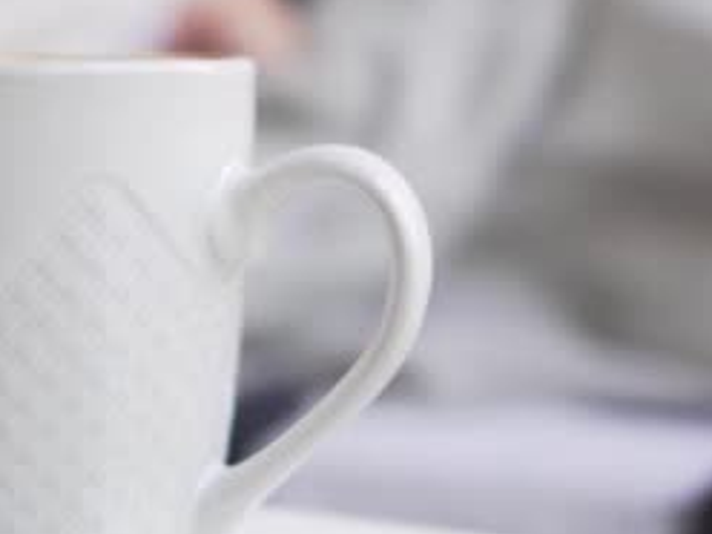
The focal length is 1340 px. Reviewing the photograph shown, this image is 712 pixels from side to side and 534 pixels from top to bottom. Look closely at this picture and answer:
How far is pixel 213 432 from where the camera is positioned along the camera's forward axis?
324 millimetres

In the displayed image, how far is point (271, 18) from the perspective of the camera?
129 cm

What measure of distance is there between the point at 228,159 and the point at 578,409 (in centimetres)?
65

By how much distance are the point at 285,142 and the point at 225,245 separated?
694 mm

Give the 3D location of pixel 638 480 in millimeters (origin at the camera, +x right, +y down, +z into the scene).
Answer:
(166, 125, 802)

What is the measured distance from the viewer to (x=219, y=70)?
0.29 metres

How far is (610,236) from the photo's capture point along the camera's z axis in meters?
0.99

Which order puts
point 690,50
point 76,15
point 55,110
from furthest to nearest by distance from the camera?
point 76,15 > point 690,50 > point 55,110

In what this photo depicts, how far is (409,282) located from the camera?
29 cm

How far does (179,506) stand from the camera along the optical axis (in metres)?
0.32

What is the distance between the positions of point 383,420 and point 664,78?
0.32 metres

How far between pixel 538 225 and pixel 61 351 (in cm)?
77

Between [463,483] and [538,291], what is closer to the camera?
[463,483]

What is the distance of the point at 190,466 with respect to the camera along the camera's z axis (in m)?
0.32

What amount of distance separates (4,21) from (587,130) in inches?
19.2

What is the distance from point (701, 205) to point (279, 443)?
0.70 m

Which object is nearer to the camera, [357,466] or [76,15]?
[357,466]

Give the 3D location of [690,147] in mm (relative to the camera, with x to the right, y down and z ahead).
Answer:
(234, -84, 946)

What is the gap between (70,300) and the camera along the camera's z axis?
0.93 ft

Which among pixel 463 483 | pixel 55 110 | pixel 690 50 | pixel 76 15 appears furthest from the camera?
pixel 76 15

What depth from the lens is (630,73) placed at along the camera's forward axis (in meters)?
0.98

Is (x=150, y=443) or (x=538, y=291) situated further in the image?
(x=538, y=291)

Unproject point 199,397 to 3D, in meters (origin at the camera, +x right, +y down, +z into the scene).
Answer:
(-0.04, 0.03, 0.31)
